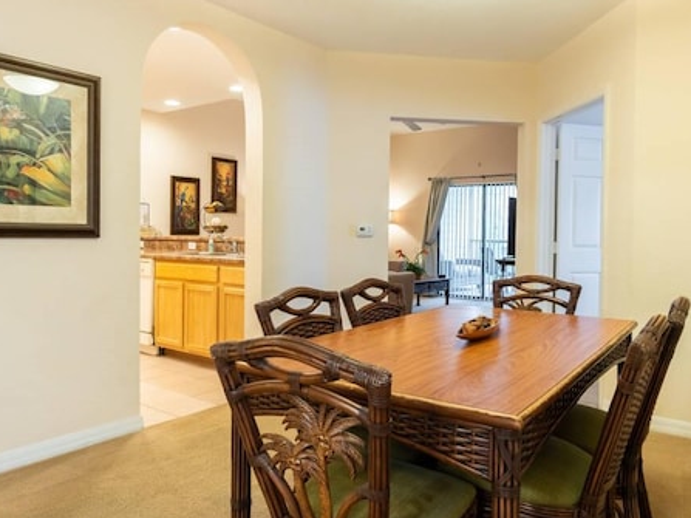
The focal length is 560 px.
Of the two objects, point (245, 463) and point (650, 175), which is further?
point (650, 175)

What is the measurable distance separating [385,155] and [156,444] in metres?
2.65

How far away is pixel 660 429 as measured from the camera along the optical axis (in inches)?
125

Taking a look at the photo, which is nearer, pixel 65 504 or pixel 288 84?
pixel 65 504

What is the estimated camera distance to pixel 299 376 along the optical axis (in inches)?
44.8

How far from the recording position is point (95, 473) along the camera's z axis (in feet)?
8.45

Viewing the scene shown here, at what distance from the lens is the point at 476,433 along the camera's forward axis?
1240 millimetres

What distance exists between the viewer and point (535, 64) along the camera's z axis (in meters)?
4.53

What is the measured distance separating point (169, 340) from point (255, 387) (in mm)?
3789

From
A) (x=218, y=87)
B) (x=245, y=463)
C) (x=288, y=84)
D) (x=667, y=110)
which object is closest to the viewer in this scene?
(x=245, y=463)

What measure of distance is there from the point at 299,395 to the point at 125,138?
238 centimetres

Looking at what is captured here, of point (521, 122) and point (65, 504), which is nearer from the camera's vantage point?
point (65, 504)

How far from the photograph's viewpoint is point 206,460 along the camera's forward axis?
274 cm

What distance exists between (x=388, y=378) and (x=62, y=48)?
2.53m

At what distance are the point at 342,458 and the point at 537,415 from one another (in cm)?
45

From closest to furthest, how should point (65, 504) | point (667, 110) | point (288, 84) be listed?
1. point (65, 504)
2. point (667, 110)
3. point (288, 84)

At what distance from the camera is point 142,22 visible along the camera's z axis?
305cm

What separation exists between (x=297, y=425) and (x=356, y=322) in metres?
1.36

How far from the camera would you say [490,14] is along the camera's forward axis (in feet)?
11.5

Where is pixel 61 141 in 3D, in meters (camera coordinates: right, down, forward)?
(-1.38, -0.57, 2.73)

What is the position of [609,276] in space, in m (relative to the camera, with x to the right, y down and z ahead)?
(1.64, 0.10, 3.49)

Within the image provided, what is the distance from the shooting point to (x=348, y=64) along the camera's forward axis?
4311mm

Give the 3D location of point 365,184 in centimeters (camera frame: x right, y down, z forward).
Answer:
(16, -58, 437)
